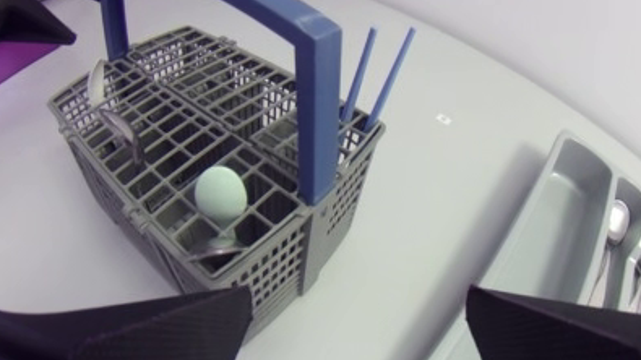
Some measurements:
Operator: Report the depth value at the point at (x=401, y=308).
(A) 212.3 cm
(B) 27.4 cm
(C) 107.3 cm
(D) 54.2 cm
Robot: (B) 27.4 cm
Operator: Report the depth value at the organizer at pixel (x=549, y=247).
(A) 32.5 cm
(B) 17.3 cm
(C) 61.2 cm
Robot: (A) 32.5 cm
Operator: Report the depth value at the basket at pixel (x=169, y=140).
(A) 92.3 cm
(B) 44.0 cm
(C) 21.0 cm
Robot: (C) 21.0 cm
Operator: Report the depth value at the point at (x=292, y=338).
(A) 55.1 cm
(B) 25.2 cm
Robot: (B) 25.2 cm
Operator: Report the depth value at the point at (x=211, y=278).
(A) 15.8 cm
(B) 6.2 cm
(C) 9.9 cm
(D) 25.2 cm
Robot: (A) 15.8 cm
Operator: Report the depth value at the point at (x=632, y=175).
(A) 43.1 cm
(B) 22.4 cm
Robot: (A) 43.1 cm
